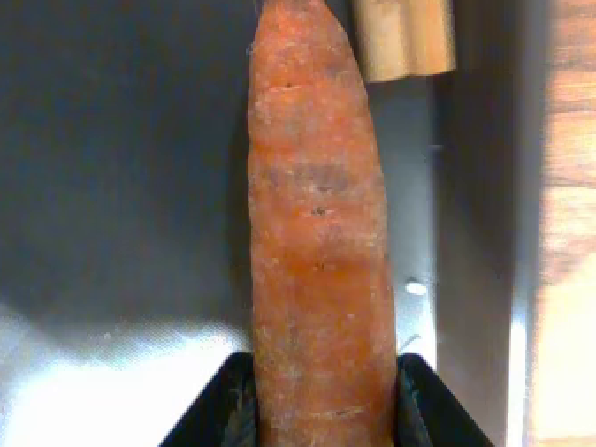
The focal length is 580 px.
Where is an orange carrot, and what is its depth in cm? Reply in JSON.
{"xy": [319, 204], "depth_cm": 8.3}
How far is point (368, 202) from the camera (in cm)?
8.5
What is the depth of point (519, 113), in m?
0.10
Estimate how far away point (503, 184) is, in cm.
10.4
